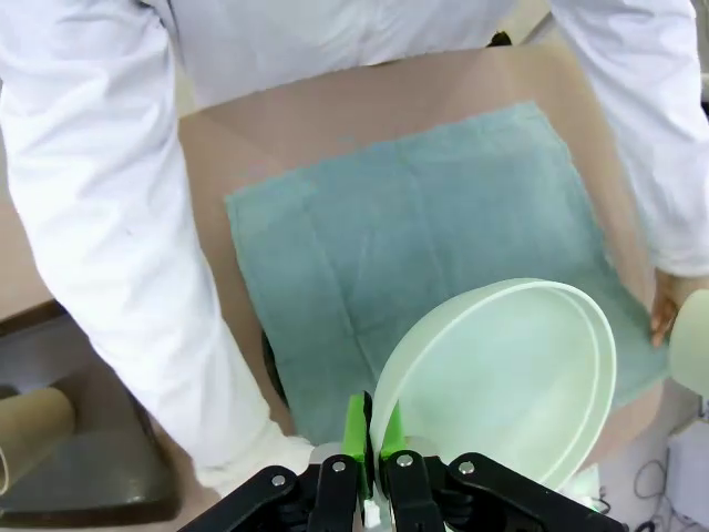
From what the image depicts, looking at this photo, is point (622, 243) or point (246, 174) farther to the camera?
point (622, 243)

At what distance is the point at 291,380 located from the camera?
1.345ft

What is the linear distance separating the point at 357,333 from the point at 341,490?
12.80 inches

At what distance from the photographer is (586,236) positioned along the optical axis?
486mm

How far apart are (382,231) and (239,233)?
0.504 ft

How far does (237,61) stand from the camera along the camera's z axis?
0.335 meters

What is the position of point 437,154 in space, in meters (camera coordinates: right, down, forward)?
(0.105, -0.142, 0.455)

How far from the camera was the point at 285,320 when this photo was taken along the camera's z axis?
413 mm

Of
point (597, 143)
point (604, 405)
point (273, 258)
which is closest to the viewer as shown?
point (604, 405)

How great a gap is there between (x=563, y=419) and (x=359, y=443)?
0.109 m

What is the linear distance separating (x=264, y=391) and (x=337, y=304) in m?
0.123

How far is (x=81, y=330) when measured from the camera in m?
0.371

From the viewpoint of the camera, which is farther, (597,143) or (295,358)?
(597,143)

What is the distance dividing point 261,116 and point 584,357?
39.5 centimetres

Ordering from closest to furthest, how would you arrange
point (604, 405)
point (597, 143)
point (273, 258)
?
point (604, 405)
point (273, 258)
point (597, 143)

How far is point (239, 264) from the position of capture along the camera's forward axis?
1.326 feet

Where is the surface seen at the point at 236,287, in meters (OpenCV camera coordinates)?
(-0.117, 0.014, 0.410)

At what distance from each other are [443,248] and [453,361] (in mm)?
312

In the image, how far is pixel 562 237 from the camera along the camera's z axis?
48.0cm

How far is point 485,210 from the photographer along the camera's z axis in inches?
18.35

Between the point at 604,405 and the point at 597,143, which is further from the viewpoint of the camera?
the point at 597,143

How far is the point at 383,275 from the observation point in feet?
1.424

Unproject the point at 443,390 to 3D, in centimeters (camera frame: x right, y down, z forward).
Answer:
(3.9, 4.8, 15.8)
